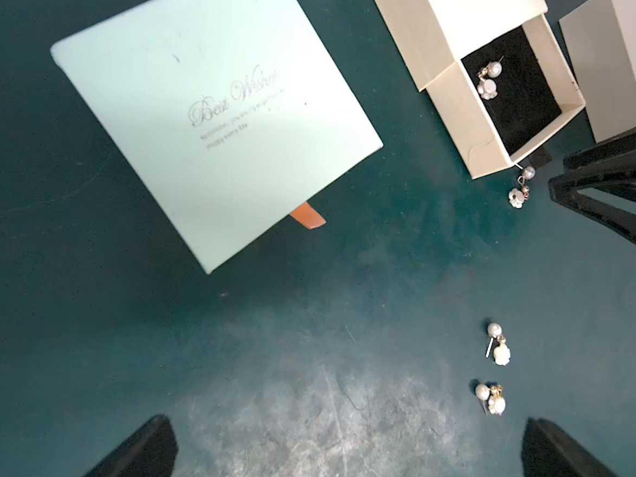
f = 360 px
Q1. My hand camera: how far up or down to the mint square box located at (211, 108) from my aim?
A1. up: 6.8 cm

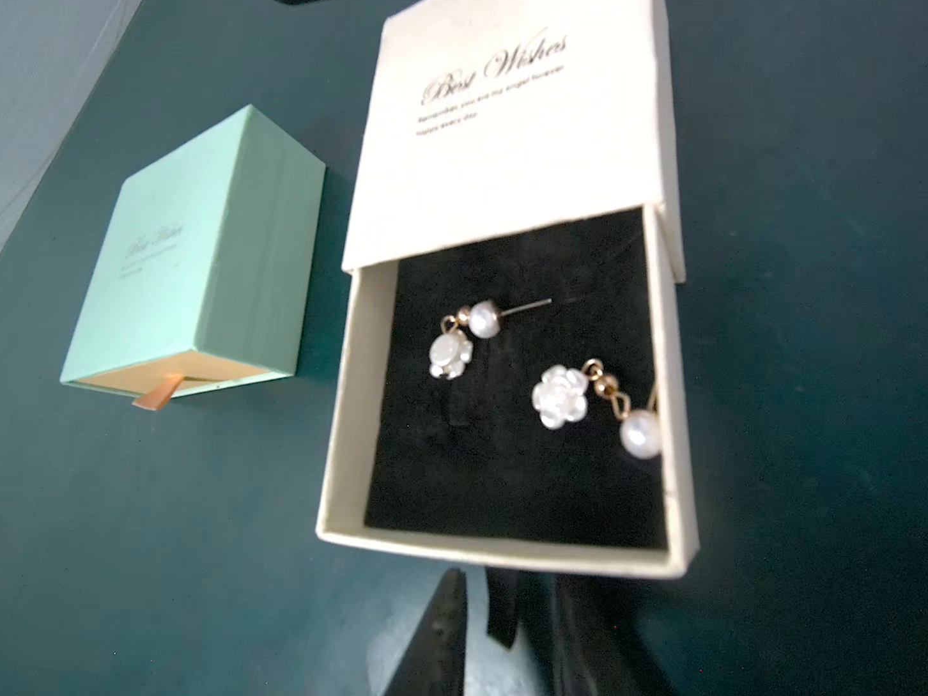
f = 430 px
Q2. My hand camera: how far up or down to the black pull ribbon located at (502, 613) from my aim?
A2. down: 1.2 cm

